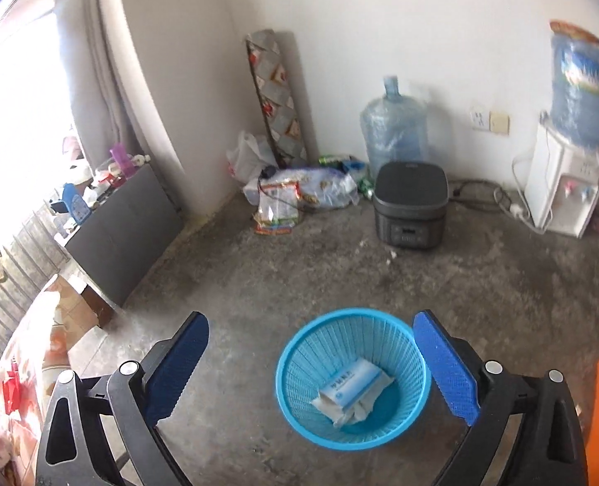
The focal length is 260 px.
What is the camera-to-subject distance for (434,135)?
0.935m

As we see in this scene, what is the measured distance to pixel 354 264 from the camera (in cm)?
80.6

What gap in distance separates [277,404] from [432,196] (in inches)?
27.77

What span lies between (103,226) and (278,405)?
966mm

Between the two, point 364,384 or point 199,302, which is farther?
point 199,302

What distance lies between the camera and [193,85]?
972mm

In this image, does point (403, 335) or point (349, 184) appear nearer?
point (403, 335)

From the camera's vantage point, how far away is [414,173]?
74.6 centimetres

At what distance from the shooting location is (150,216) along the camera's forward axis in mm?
1072

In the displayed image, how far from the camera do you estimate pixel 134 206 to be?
3.226ft

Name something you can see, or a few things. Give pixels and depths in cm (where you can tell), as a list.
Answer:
- black rice cooker (411,203): 66.1 cm
- blue mesh trash basket (289,369)
- crumpled white tissue (359,414): 43.6 cm

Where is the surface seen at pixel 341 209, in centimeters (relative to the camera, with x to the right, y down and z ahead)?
(17.2, -13.8, 103.1)

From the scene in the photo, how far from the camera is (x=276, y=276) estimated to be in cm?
86.0

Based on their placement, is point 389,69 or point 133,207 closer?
point 389,69

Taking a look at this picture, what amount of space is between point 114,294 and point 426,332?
1.236 metres

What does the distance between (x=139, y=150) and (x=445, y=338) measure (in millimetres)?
1544

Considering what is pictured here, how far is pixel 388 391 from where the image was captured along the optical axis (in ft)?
1.574

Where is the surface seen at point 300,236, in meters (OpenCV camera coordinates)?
(0.004, -0.024, 0.974)
